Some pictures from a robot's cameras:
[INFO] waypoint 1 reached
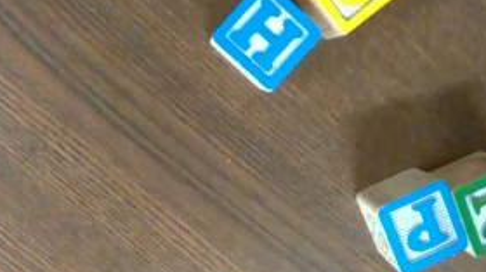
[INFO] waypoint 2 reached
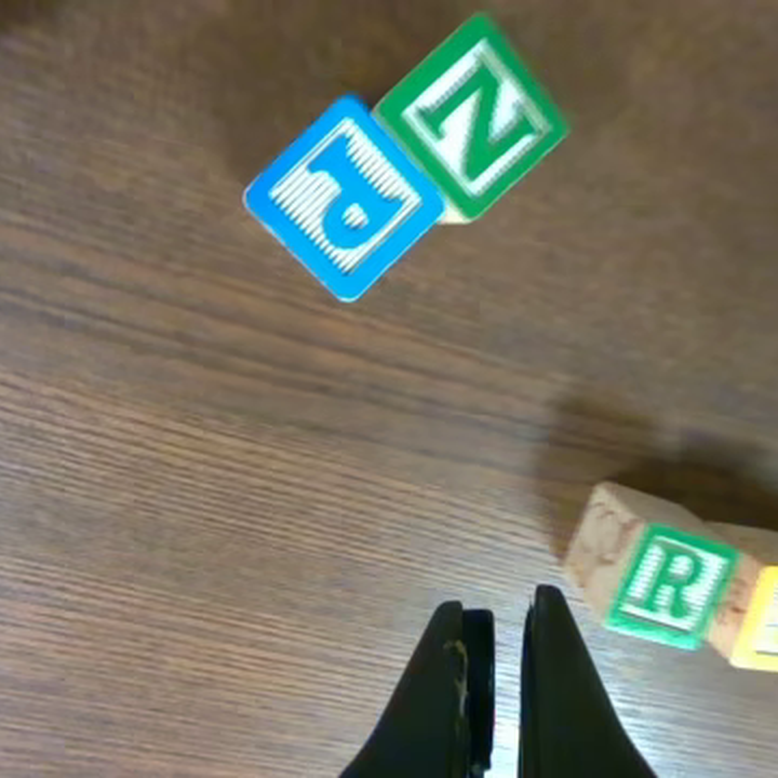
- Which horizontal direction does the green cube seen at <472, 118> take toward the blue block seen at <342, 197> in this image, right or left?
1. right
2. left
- 2
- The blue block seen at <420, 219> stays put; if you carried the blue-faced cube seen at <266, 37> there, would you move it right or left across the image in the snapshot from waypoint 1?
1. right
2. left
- 1
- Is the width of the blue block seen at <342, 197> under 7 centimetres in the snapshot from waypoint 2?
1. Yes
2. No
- 1
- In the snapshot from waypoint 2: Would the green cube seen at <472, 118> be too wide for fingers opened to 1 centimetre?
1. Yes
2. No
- 1
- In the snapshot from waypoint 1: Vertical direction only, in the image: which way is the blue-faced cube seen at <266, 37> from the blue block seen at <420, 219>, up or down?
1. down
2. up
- 2
